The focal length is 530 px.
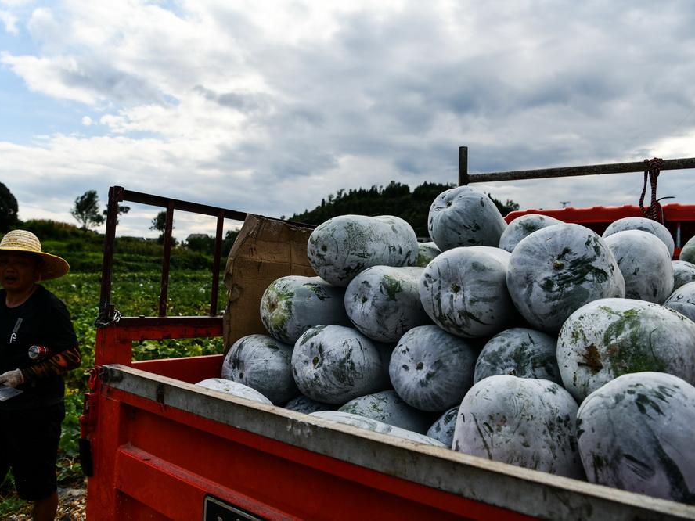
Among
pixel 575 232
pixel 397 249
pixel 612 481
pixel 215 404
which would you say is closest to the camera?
pixel 612 481

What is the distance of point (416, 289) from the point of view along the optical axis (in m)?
2.49

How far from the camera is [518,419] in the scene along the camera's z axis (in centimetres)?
150

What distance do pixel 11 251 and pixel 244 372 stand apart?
5.45ft

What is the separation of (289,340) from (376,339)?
52 centimetres

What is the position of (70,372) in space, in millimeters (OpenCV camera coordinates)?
(-3377, 1371, 6422)

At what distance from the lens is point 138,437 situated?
2045 millimetres

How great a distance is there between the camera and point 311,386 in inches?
93.6

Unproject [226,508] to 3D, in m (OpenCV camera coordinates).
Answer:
(-0.36, 0.74, 1.59)

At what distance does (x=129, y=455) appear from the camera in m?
1.99

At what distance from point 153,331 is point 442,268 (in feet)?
4.89

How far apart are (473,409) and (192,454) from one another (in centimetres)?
95

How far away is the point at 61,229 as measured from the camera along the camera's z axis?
39.7 metres

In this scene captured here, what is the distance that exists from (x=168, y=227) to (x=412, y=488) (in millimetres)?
2072

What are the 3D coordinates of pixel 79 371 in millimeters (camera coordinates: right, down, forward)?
(-3322, 1373, 6521)

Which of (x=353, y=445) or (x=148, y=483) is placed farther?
(x=148, y=483)

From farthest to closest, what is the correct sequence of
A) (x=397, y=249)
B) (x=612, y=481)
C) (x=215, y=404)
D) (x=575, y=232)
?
(x=397, y=249) → (x=575, y=232) → (x=215, y=404) → (x=612, y=481)

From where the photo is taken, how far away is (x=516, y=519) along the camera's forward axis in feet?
3.35

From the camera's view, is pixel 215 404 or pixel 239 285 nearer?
pixel 215 404

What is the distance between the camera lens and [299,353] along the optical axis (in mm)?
2451

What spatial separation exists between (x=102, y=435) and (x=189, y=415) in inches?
25.5

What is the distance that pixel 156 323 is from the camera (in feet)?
8.78

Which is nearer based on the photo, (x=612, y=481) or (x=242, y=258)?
(x=612, y=481)
